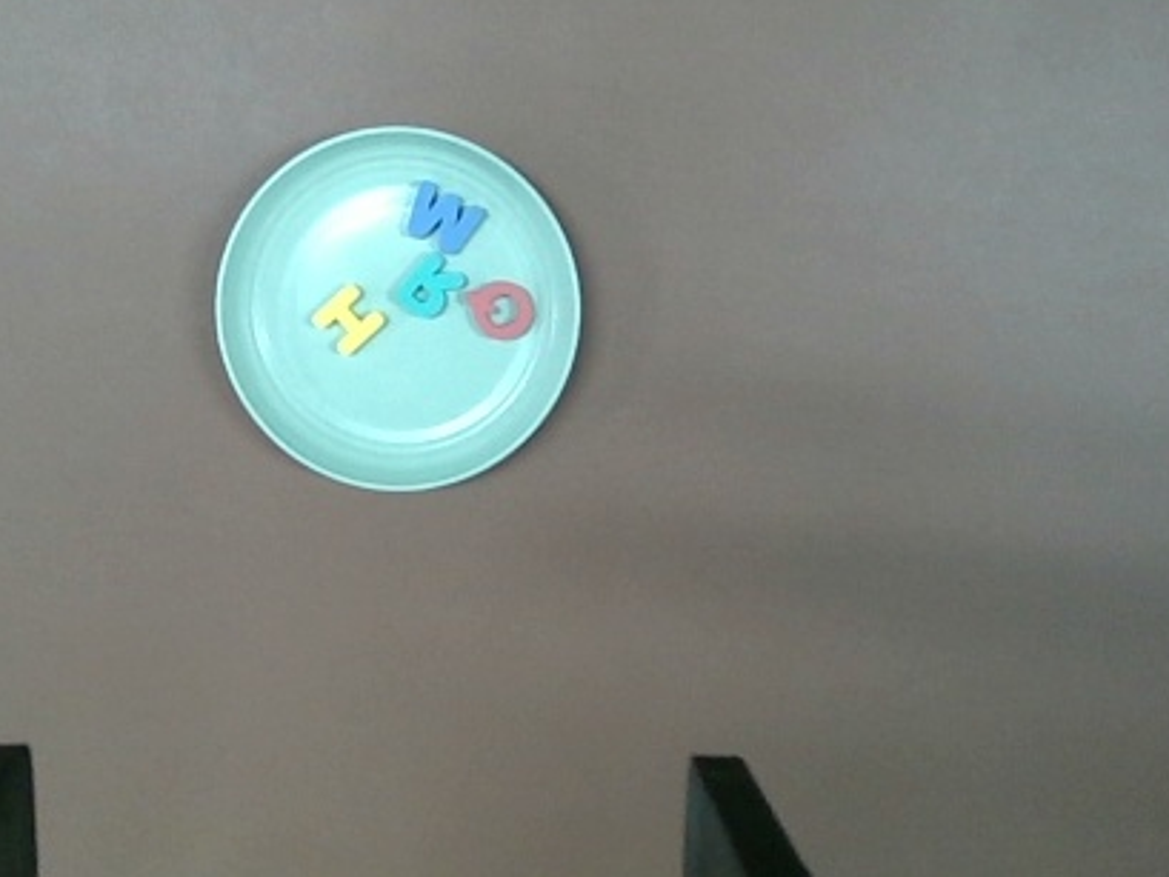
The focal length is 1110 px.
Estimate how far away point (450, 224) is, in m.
0.612
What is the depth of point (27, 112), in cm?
62.1
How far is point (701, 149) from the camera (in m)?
0.609
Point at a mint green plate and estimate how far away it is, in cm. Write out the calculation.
Position in the image: (458, 378)
Edge pixels: (398, 127), (398, 489)
Apparent span = 489 - 127 = 362 px
Real span ≈ 20.0 cm
Distance = focal length × real span / apparent span = 1110 × 20.0 / 362 = 61.3 cm
